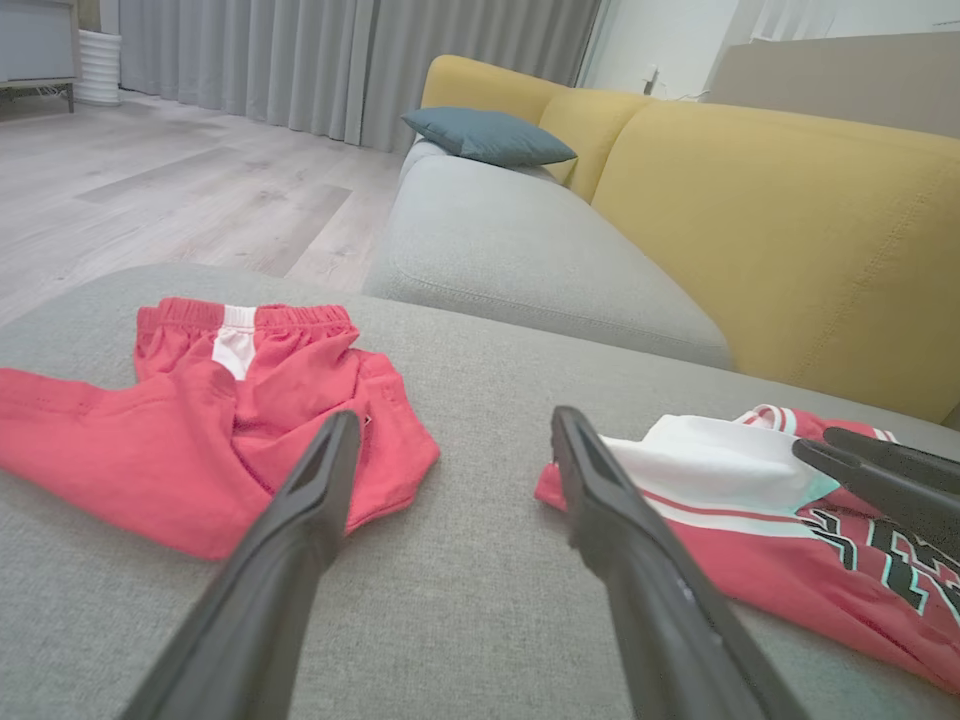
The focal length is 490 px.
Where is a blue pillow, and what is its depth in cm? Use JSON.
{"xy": [487, 136], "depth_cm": 160.0}
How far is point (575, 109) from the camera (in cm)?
197.8
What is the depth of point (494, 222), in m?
0.86
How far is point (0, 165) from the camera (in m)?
1.53
